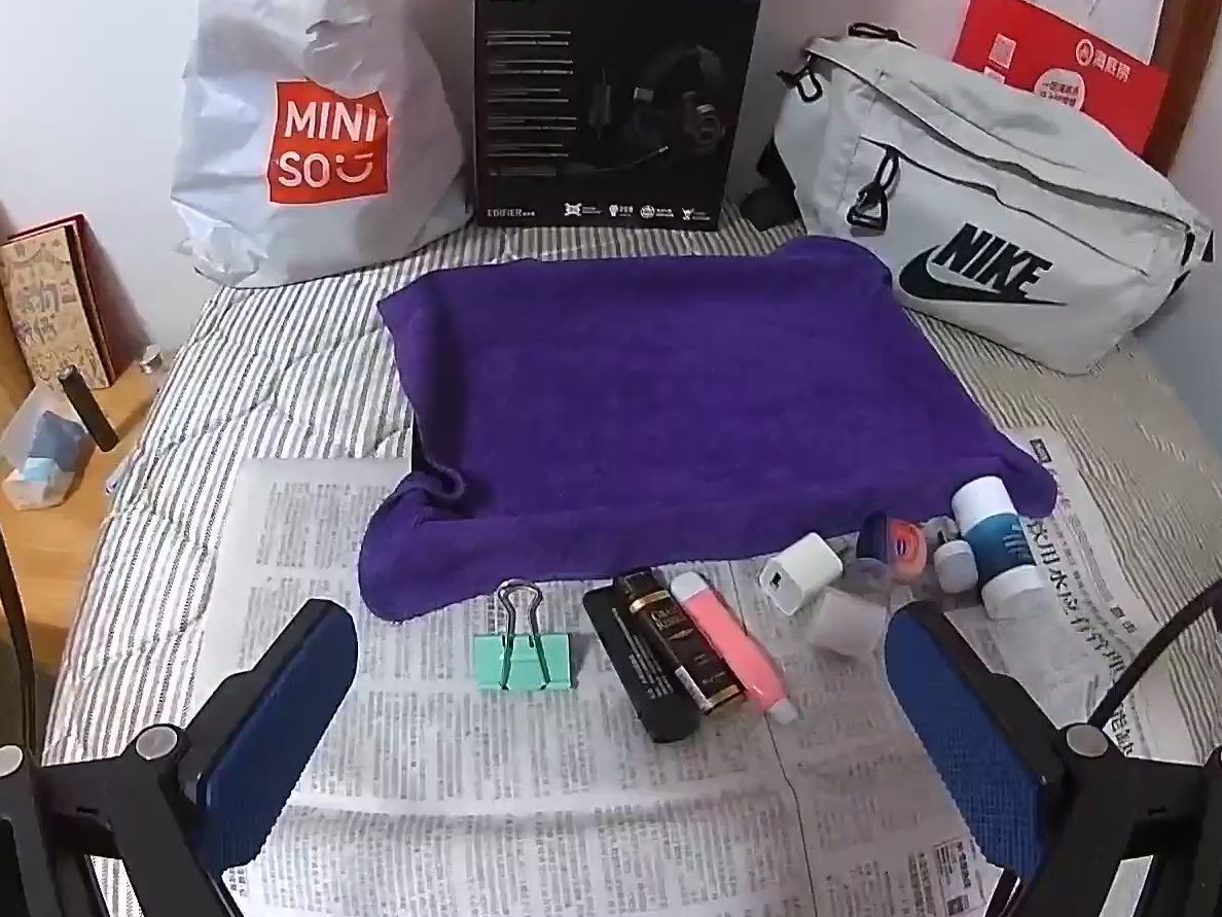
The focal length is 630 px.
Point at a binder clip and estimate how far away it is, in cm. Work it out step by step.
Location: (504, 664)
Endpoints: (475, 635), (567, 635)
Size in the image = 567 − 475 = 92 px
Actual size ≈ 4.0 cm
Distance = focal length × actual size / size in the image = 630 × 4.0 / 92 = 27.4 cm
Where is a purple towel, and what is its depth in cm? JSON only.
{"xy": [607, 413], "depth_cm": 37.2}
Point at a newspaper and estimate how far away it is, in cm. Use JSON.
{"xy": [475, 869], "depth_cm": 19.5}
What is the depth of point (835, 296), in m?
0.45
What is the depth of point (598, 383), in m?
0.39
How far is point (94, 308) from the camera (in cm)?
54.9
